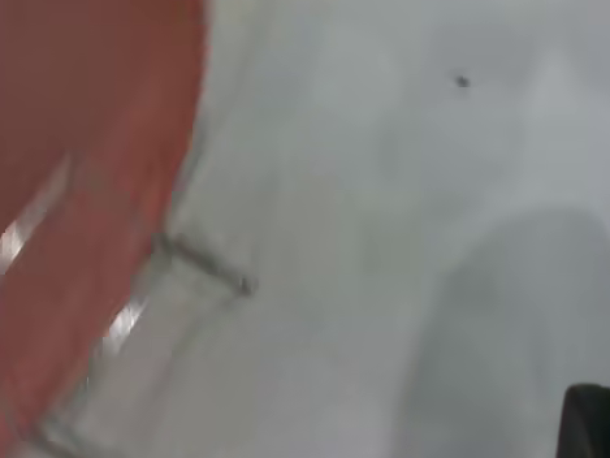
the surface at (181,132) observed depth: 29.6 cm
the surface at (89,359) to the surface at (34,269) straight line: 4.1 cm
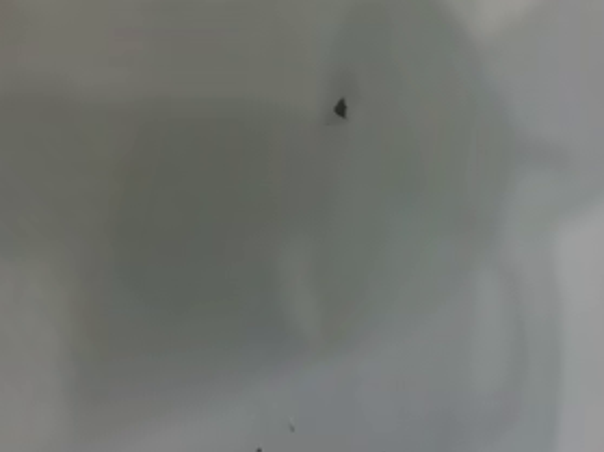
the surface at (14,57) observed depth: 25.5 cm
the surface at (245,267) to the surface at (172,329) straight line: 2.4 cm
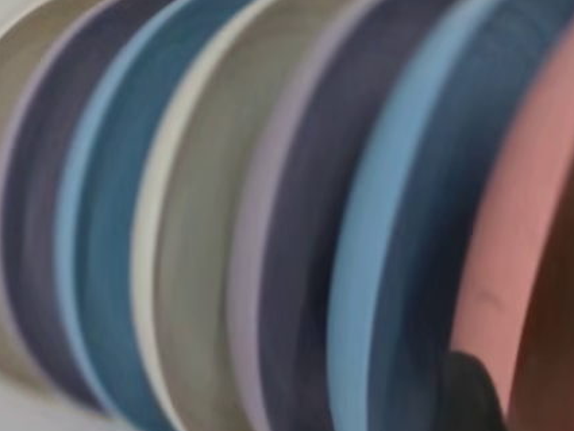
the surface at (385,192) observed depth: 22.2 cm
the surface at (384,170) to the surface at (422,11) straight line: 8.1 cm
